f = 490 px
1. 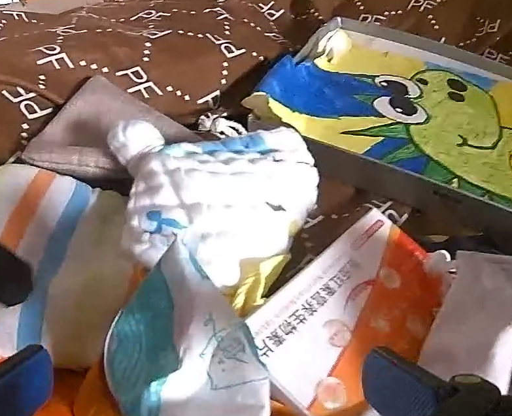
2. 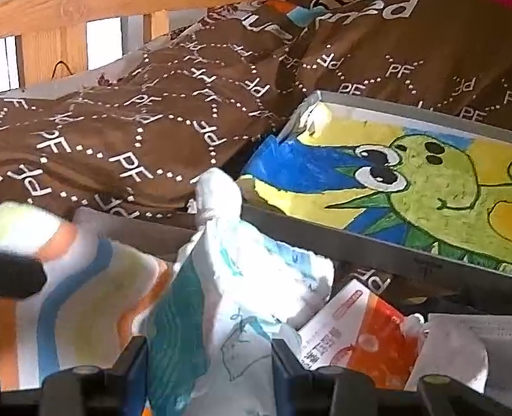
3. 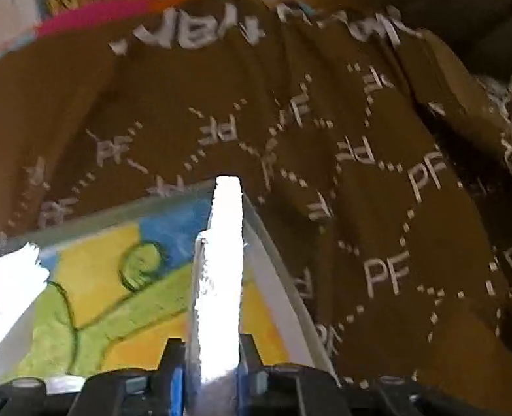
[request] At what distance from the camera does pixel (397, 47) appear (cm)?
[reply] About 46.4 centimeters
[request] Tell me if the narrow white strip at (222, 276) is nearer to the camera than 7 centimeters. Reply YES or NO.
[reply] NO
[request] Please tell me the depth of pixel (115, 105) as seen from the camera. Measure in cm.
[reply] About 44.7 centimeters
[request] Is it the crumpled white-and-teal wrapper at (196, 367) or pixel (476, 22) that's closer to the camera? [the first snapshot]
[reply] The crumpled white-and-teal wrapper at (196, 367)
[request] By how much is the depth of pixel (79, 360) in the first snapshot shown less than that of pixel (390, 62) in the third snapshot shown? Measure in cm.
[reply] 24.8 centimeters
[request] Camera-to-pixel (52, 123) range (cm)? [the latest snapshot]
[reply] About 44.0 centimeters
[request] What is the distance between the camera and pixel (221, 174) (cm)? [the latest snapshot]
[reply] About 39.4 centimeters
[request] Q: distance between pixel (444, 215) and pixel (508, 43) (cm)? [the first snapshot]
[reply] About 32.9 centimeters
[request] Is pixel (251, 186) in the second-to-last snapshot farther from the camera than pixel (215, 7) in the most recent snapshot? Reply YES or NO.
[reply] NO
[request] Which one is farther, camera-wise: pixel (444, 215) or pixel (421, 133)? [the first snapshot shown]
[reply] Pixel (421, 133)
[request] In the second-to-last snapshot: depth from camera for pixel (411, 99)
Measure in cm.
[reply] About 59.5 centimeters
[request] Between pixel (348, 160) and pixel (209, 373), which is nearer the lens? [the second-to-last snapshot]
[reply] Pixel (209, 373)
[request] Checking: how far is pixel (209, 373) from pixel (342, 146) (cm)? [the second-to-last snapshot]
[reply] About 46.0 centimeters
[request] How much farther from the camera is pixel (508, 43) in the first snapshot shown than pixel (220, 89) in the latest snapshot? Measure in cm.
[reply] 8.8 centimeters
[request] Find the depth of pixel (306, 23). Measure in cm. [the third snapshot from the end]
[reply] About 58.2 centimeters
